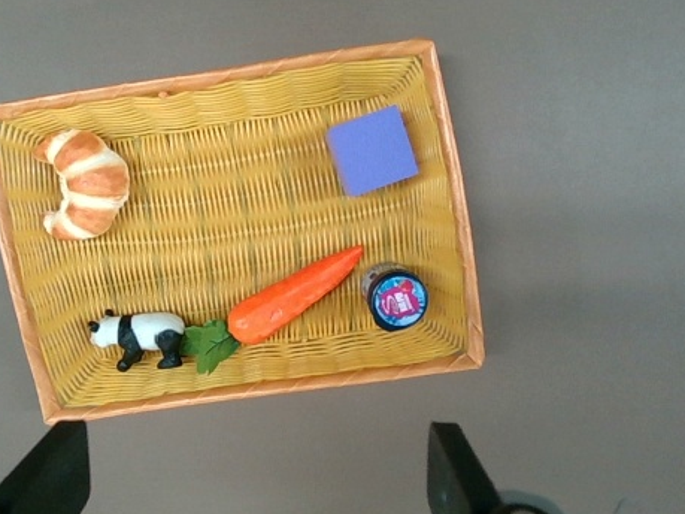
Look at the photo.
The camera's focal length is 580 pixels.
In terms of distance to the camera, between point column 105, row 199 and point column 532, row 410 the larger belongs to point column 532, row 410.
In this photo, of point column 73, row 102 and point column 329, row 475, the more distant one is point column 329, row 475.
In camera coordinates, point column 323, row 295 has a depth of 533 mm.
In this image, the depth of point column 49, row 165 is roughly 513 mm.
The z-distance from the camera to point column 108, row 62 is 521 mm.
